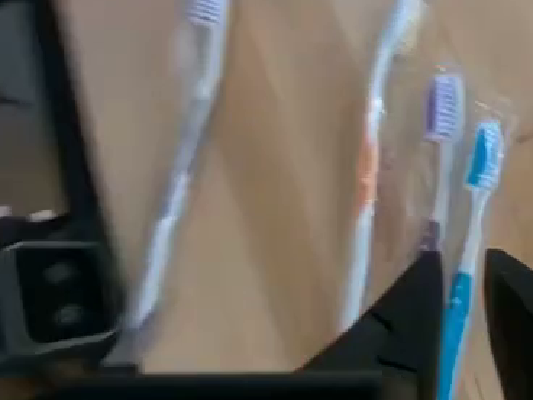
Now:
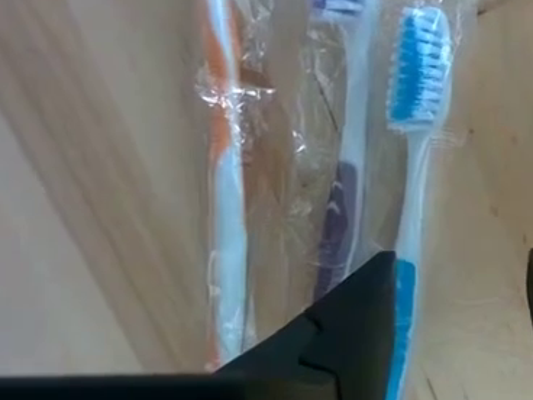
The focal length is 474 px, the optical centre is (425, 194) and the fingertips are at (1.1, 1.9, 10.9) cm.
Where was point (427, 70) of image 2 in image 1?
[489, 156]
